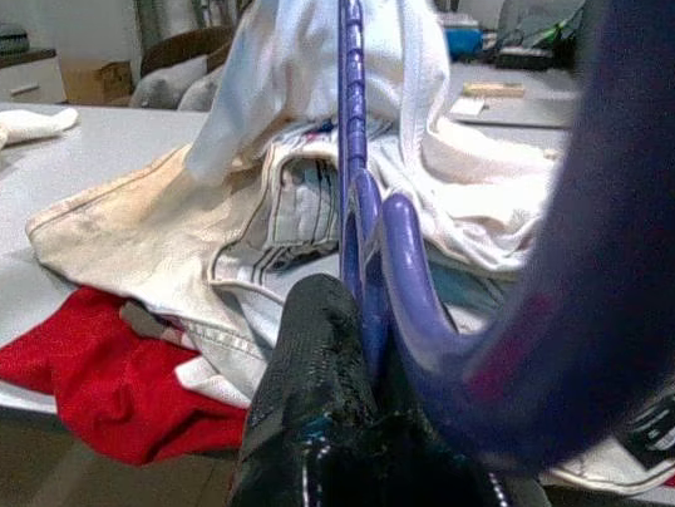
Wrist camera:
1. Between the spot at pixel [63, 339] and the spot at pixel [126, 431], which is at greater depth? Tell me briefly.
I'd go with the spot at pixel [63, 339].
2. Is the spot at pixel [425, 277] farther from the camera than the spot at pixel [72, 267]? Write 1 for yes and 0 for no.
0
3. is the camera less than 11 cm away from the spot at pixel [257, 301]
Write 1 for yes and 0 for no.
0
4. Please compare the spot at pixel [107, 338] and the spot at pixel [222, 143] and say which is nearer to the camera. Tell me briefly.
The spot at pixel [107, 338] sits closer.
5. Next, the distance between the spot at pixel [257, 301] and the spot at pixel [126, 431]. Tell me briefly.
About 8.6 cm.
